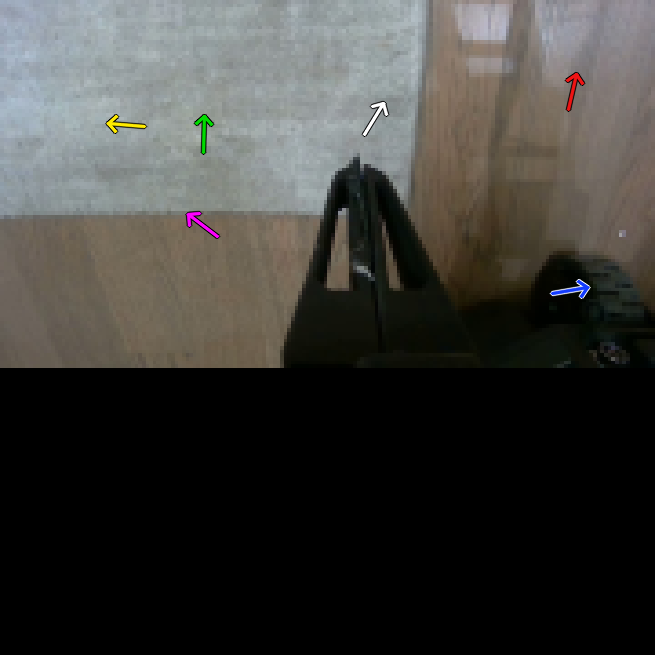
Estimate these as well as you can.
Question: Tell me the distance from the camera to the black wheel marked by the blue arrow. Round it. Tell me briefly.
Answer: Depth: 44 centimetres.

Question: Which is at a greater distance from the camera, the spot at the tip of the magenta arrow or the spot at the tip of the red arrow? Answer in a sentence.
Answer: That's the spot at the tip of the magenta arrow.

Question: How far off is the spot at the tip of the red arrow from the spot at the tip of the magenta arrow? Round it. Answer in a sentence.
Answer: The distance is about 53 centimetres.

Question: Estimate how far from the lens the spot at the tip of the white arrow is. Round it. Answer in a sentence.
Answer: The spot at the tip of the white arrow sits about 44 centimetres away.

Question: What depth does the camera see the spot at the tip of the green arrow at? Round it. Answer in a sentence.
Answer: It's roughly 46 centimetres from the lens.

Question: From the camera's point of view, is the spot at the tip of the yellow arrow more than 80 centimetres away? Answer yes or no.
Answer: no

